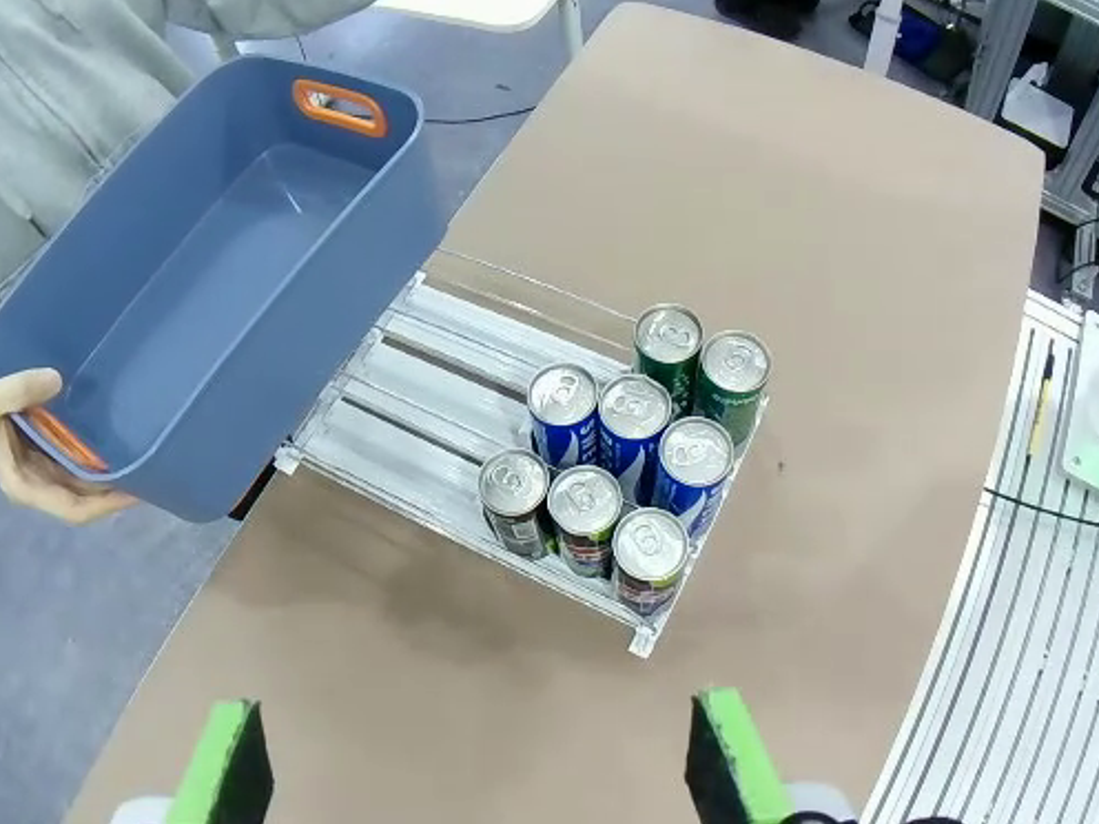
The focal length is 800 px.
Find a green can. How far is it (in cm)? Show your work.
Location: (734, 368)
Opposite edges: (698, 377), (762, 395)
Size in pixels = √((762 - 698)² + (395 - 377)²) = 66 px
True size ≈ 4.8 cm
Depth = focal length × true size / size in pixels = 800 × 4.8 / 66 = 58.2 cm
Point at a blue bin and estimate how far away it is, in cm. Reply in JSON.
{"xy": [227, 266], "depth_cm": 57.4}
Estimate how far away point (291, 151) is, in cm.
60.4
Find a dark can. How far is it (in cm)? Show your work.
Location: (694, 450)
Opposite edges: (658, 465), (723, 486)
Size in pixels = √((723 - 658)² + (486 - 465)²) = 68 px
True size ≈ 4.8 cm
Depth = focal length × true size / size in pixels = 800 × 4.8 / 68 = 56.5 cm
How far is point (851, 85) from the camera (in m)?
0.830
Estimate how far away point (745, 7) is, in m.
2.101
